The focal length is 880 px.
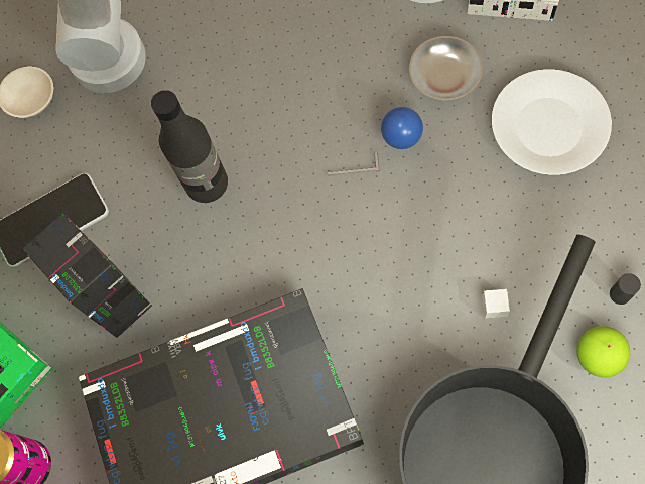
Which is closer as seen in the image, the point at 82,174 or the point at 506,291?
the point at 506,291

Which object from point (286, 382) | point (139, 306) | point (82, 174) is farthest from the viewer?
point (82, 174)

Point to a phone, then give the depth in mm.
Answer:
[46,209], 1197 mm

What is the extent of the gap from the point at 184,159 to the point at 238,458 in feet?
1.175

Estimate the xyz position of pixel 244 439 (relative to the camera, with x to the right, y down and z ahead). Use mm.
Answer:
(-91, 230, 1029)

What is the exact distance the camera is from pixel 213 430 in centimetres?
103.5

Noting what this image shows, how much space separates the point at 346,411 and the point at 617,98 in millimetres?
565

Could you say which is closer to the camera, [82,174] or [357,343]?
[357,343]

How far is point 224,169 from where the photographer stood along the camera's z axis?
1.178m

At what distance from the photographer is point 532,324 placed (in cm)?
110.2

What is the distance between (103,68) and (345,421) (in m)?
0.583

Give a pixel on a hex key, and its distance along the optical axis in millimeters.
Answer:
(359, 170), 1182 millimeters

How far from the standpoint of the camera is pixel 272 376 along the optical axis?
3.445 feet

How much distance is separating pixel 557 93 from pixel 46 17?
74.9cm

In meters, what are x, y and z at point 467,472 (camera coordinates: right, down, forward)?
(0.172, 0.273, 1.046)

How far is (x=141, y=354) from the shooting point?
1072mm

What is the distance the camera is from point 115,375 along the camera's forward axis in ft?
3.496

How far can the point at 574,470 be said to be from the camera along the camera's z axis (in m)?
0.982

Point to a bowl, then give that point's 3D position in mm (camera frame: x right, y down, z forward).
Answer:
(445, 68), at (171, -241, 1224)

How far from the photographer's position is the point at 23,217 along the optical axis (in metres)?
1.196
